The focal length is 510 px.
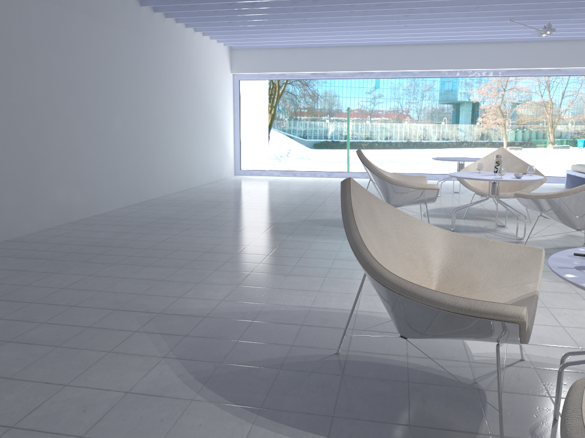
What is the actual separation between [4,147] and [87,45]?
1.65 metres

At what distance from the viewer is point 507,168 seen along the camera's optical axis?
5.72m

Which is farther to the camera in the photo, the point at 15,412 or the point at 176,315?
the point at 176,315

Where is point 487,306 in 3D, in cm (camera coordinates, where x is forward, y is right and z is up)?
(142, 54, -25)

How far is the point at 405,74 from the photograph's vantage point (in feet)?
30.6

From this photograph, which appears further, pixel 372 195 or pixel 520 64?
pixel 520 64

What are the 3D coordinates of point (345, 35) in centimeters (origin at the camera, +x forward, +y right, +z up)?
(829, 87, 300)

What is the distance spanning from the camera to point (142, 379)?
1.94 metres

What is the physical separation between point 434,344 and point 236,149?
840 centimetres

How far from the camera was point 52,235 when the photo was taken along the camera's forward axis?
14.8 feet

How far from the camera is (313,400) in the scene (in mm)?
1797

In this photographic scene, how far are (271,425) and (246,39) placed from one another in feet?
27.2

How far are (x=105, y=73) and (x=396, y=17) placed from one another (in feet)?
13.1

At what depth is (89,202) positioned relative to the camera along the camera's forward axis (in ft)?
18.0

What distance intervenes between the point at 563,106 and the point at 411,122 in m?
3.04

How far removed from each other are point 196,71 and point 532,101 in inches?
272

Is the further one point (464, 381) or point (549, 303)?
point (549, 303)

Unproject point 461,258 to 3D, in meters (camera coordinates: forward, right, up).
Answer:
(2.18, 0.73, -0.17)

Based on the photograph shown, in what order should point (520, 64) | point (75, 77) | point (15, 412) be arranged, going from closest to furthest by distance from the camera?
point (15, 412) < point (75, 77) < point (520, 64)

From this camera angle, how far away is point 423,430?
162 centimetres

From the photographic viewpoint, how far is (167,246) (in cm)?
413

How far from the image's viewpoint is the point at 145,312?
2644mm

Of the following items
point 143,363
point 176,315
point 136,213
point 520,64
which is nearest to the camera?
point 143,363
